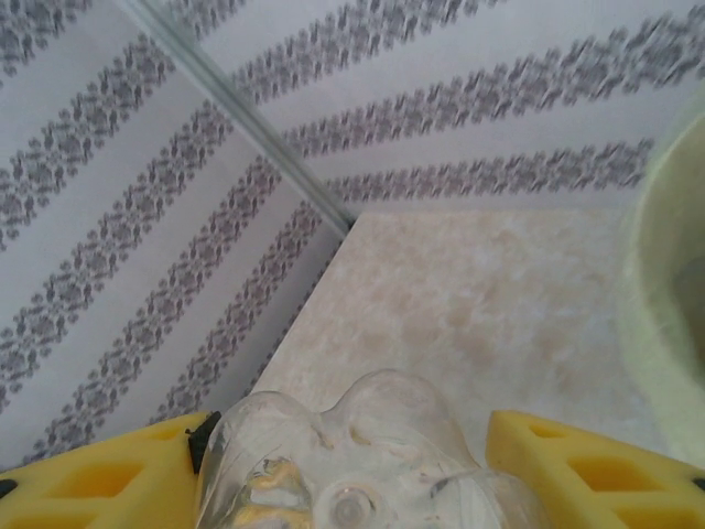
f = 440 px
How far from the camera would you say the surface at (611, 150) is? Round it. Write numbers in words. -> Fifty centimetres.
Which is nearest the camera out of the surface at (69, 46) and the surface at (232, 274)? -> The surface at (69, 46).
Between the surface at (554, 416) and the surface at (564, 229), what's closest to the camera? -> The surface at (554, 416).
